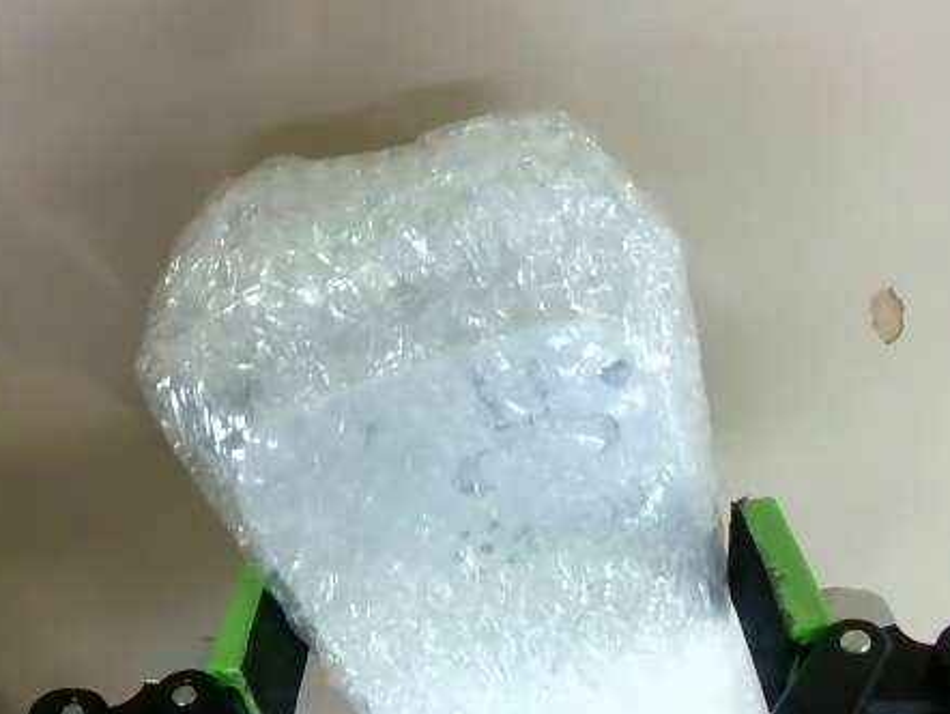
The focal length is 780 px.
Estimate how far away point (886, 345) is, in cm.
17.2
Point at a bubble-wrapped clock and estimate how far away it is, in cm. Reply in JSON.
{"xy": [463, 461], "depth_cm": 11.3}
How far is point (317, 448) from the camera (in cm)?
11.1
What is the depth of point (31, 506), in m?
0.171
